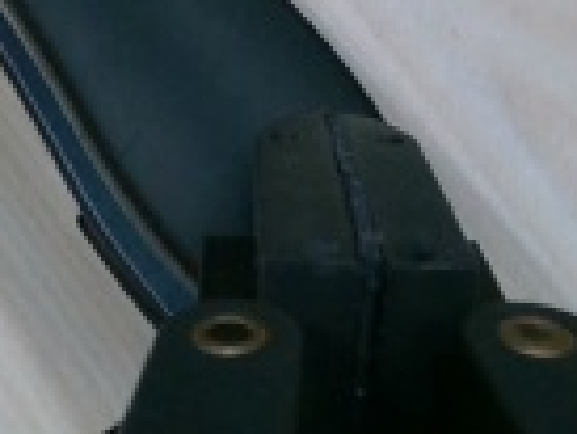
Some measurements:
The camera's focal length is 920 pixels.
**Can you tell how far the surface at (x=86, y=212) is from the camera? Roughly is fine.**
18 centimetres

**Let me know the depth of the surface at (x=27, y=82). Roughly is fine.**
18 centimetres

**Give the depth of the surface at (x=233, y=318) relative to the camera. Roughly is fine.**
7 centimetres

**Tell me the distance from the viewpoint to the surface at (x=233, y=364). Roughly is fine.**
7 centimetres

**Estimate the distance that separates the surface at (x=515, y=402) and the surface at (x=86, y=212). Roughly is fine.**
13 centimetres

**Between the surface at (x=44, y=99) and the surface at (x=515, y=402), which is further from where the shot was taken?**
the surface at (x=44, y=99)

